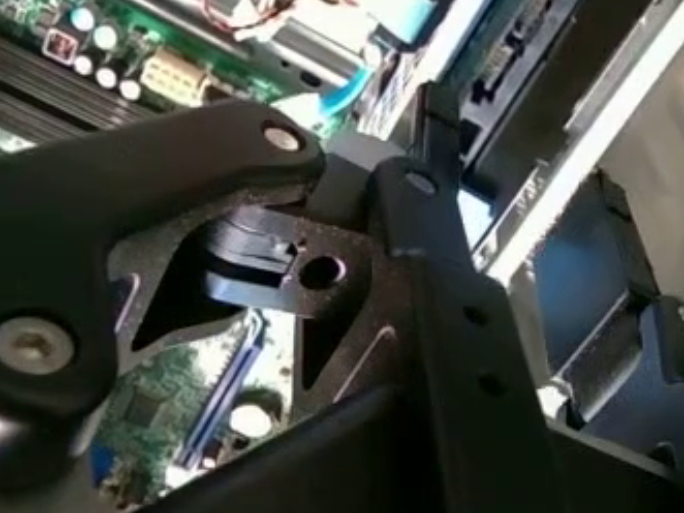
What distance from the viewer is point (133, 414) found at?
41.7 centimetres

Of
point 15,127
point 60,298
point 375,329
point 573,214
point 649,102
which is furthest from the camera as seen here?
point 15,127

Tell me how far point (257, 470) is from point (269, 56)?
26.6 centimetres

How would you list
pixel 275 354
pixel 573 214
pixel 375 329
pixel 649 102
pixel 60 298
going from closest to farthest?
pixel 60 298 < pixel 375 329 < pixel 573 214 < pixel 649 102 < pixel 275 354

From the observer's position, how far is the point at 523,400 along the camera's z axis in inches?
3.22

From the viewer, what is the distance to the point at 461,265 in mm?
99

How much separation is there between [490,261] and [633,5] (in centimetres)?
6.7

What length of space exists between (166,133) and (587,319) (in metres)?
0.074

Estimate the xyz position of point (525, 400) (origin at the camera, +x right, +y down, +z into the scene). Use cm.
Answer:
(1.9, 1.5, 8.2)

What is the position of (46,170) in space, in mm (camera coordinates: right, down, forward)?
(-30, -9, 89)

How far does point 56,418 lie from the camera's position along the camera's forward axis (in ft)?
0.221

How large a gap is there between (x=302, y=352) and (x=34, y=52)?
0.242 m

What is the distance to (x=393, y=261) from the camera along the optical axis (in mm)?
101

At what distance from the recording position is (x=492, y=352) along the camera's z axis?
8.6 centimetres

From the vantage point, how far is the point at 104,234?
0.084 metres

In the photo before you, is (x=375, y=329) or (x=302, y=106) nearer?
(x=375, y=329)

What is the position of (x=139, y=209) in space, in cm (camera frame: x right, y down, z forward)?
(-2.1, -0.5, 8.9)

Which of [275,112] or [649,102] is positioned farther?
[649,102]

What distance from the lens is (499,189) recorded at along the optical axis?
18.1cm

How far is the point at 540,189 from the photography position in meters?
0.180

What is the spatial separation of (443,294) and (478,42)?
0.092m

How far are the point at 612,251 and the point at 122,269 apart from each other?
0.269ft

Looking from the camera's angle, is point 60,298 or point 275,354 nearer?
point 60,298
